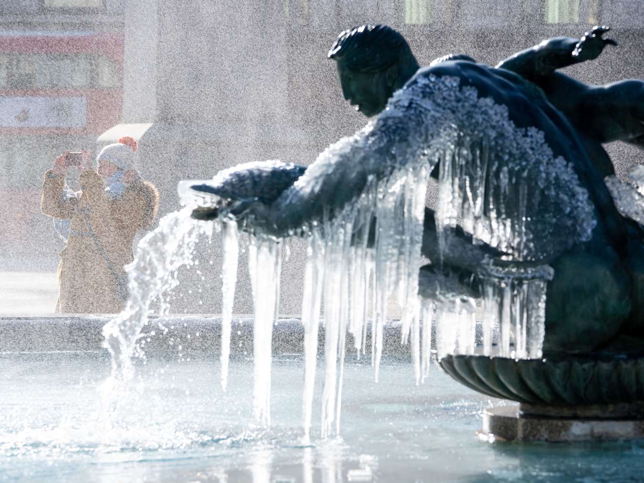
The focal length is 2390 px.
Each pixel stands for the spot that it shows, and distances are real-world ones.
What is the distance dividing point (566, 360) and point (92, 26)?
163ft

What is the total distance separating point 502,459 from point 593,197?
26.0 inches

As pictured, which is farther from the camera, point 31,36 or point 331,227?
point 31,36

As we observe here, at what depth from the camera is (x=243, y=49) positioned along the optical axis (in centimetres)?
1970

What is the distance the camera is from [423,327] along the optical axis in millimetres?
6360

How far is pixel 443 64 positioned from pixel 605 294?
0.62 meters

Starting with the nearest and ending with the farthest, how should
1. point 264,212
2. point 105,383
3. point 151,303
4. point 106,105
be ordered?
point 264,212 → point 105,383 → point 151,303 → point 106,105

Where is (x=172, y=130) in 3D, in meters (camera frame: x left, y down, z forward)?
(1.19, -0.88, 19.02)

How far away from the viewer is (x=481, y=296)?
539 cm

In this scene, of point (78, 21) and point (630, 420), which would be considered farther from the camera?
point (78, 21)

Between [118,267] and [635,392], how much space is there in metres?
8.18

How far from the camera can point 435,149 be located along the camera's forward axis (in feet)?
16.8

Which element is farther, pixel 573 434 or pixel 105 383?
pixel 105 383

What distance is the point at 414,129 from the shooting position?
16.4ft

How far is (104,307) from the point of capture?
13.1m

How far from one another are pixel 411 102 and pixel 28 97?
158 ft

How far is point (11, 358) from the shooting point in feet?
32.2

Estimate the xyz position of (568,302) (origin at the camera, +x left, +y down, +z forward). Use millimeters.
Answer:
(-540, 134, 5225)

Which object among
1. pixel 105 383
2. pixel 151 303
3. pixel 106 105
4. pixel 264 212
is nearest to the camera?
pixel 264 212

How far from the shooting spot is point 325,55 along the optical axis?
46323mm

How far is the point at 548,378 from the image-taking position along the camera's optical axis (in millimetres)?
5206

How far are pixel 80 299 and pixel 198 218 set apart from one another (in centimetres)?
792

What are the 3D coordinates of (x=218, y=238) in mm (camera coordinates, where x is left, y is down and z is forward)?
(774, -25, 17811)
